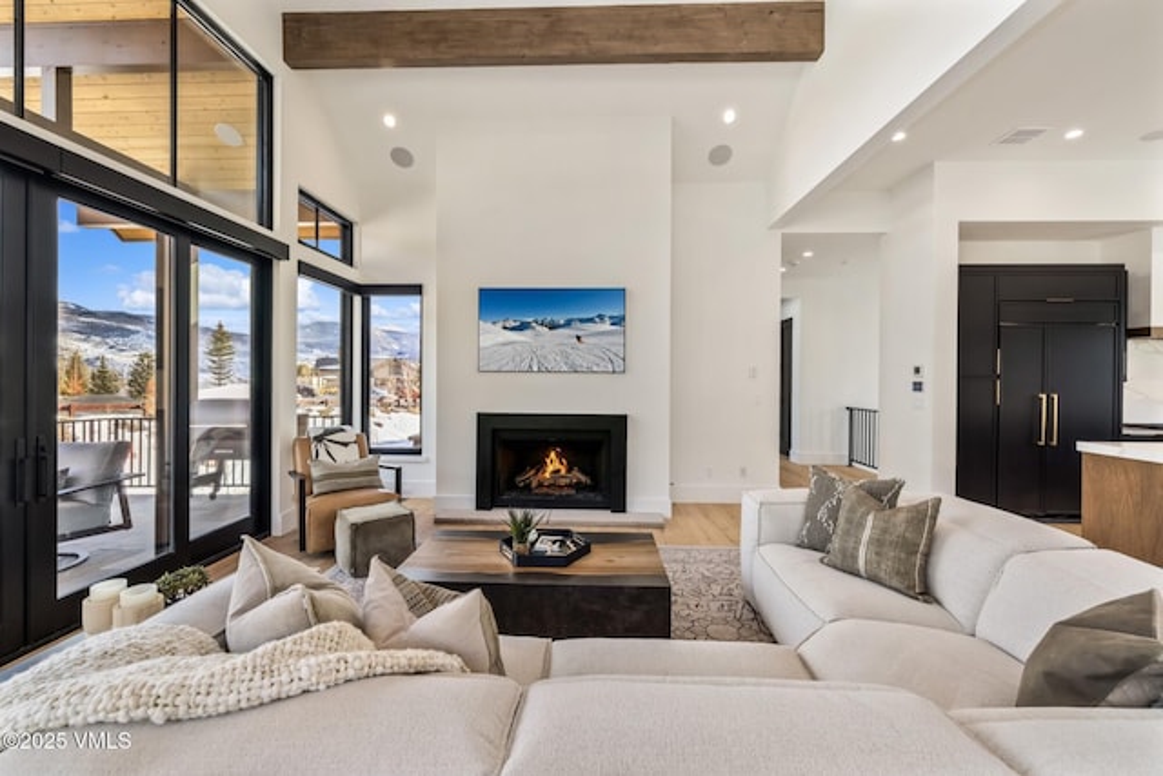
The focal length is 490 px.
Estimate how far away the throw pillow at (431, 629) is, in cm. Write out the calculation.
Opposite edges: (361, 600), (499, 641)
Real size ≈ 32.3 cm
Apparent size = √((499 - 361)² + (641 - 600)²) = 144 px
Depth = focal length × real size / apparent size = 490 × 32.3 / 144 = 109.9 cm
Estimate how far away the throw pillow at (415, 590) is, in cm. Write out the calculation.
Opposite edges: (371, 559), (460, 595)
Real size ≈ 27.1 cm
Apparent size = √((460 - 371)² + (595 - 559)²) = 96 px
Depth = focal length × real size / apparent size = 490 × 27.1 / 96 = 138.3 cm
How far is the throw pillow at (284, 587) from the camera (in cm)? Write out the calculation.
Opposite edges: (226, 608), (360, 608)
Real size ≈ 31.6 cm
Apparent size = 360 - 226 = 134 px
Depth = focal length × real size / apparent size = 490 × 31.6 / 134 = 115.6 cm
